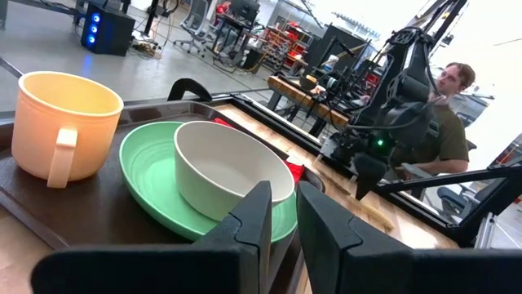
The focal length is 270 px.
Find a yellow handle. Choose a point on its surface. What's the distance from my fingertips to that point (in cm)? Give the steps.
Where the fingertips would meet: pixel (287, 195), depth ≈ 11.0 cm
Yellow handle: pixel (68, 134), depth ≈ 22.3 cm
Ahead = object depth - fingertip depth = 22.3 - 11.0 = 11.3 cm
Right of the fingertips ≈ -17.6 cm
Down from the fingertips ≈ -3.2 cm
Total distance = √(ahead² + right² + down²) = √(11.3² + (-17.6)² + (-3.2)²) = 21.2 cm
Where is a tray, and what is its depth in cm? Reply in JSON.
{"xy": [87, 213], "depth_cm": 25.8}
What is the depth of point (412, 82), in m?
0.521
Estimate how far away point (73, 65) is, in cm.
275.1
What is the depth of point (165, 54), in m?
4.637
